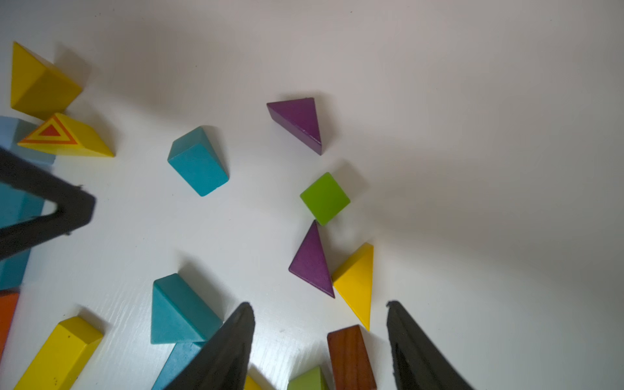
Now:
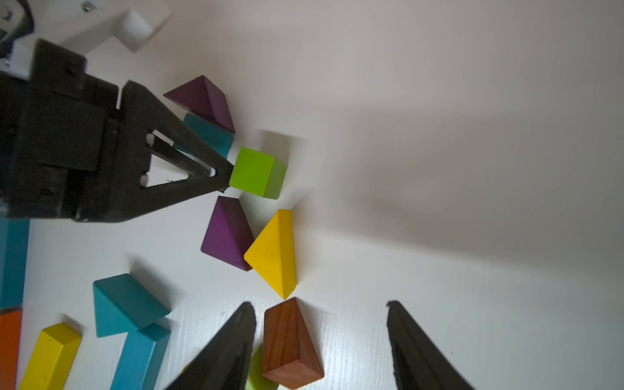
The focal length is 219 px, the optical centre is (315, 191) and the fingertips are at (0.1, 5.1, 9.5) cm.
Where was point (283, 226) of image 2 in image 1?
[369, 259]
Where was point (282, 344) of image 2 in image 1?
[355, 371]
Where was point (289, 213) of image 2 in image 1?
[372, 248]
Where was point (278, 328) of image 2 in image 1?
[347, 354]
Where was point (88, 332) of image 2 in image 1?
[113, 332]
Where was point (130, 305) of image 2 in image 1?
[191, 313]
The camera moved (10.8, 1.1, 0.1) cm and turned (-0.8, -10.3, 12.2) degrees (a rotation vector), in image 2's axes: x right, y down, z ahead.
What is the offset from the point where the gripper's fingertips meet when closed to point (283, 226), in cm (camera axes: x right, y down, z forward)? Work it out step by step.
Same point in image 1: (369, 259)
Lens distortion: small
With the camera's turn undone = (369, 259) rotated by (0.8, 10.3, -12.2) degrees = (427, 242)
Disparity in x = 427 - 283 = 144 px
Pixels from centre = 427 - 315 = 112 px
Depth = (focal length · move right - pixels from centre · move ahead) / disparity = (219 · 10.8 - 112 · 0.1) / 144 = (2365.2 - 11.2) / 144 = 2354 / 144 = 16.3 cm
Right of the camera ≈ -2.4 cm
Down from the camera ≈ 2.4 cm
Offset = (right, down, depth) - fingertips = (-2.4, 2.4, 16.3) - (0.1, 5.1, 9.5) = (-2.5, -2.7, 6.8) cm
Between the fingers? no
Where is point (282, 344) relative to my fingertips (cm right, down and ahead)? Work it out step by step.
Same point in image 1: (355, 371)
Lens distortion: small
With the camera's turn undone = (355, 371) rotated by (0.8, 10.3, -12.2) degrees = (437, 360)
Disparity in x = 437 - 282 = 155 px
Pixels from centre = 437 - 315 = 122 px
Depth = (focal length · move right - pixels from centre · move ahead) / disparity = (219 · 10.8 - 122 · 0.1) / 155 = (2365.2 - 12.2) / 155 = 2353 / 155 = 15.2 cm
Right of the camera ≈ -2.3 cm
Down from the camera ≈ 9.9 cm
Offset = (right, down, depth) - fingertips = (-2.3, 9.9, 15.2) - (0.1, 5.1, 9.5) = (-2.4, 4.8, 5.7) cm
Between the fingers? no
